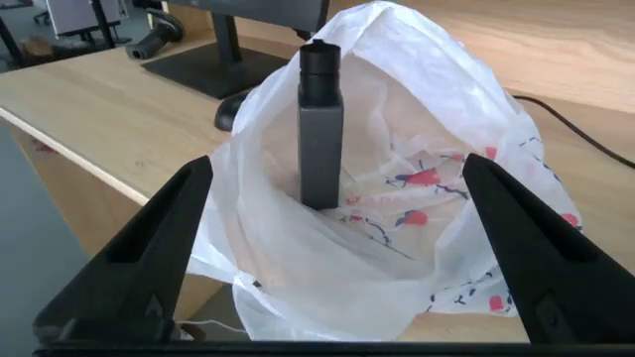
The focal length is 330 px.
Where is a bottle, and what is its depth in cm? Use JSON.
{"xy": [320, 139], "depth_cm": 24.1}
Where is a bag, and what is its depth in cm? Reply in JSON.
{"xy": [446, 129], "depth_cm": 32.5}
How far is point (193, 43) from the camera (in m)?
0.701
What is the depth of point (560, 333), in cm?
7.2
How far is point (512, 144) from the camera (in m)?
0.264
